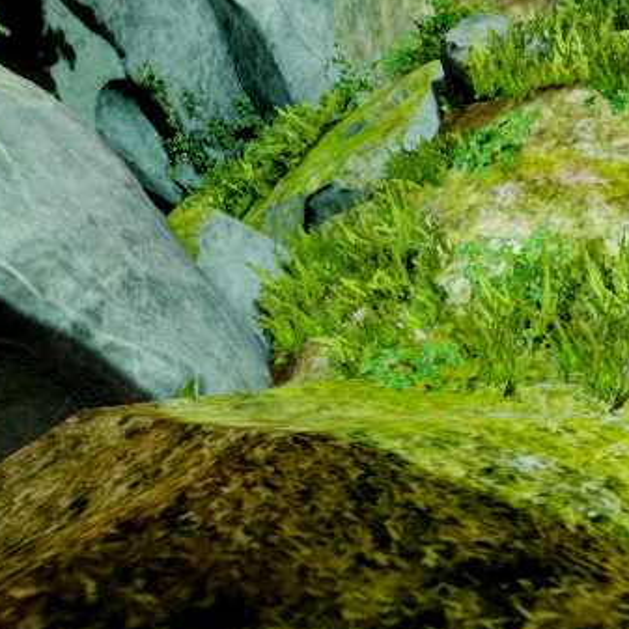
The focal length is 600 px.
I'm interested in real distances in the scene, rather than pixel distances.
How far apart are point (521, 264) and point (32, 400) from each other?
2.38 metres

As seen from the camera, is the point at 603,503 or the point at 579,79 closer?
the point at 603,503

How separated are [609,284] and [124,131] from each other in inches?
365

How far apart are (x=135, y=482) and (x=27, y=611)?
0.44 m

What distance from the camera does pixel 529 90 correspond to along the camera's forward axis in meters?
4.70

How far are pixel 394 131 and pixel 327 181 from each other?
0.76 m

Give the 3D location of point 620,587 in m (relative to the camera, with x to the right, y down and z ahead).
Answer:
(0.56, 0.48, 1.14)

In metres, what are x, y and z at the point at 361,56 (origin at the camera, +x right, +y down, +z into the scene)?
(0.72, -3.98, 8.72)

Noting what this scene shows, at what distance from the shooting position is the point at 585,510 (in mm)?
1322

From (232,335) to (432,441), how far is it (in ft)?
7.34

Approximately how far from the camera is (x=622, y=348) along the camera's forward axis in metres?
2.25

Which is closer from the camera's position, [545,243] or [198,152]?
[545,243]

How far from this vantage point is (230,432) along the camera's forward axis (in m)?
1.36

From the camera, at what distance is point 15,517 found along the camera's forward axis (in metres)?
1.44

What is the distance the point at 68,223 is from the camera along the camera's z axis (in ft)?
9.03

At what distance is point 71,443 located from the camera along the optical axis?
176 centimetres

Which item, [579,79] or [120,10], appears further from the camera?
[120,10]

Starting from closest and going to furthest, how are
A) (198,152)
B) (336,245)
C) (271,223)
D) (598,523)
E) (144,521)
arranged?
(144,521) → (598,523) → (336,245) → (271,223) → (198,152)

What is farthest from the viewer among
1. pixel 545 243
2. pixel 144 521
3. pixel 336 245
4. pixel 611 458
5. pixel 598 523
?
pixel 336 245

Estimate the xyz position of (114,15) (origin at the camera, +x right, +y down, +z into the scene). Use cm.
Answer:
(-305, -459, 870)

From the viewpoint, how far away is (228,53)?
8871 millimetres

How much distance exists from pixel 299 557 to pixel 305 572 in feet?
0.09

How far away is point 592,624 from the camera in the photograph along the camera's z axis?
105 centimetres
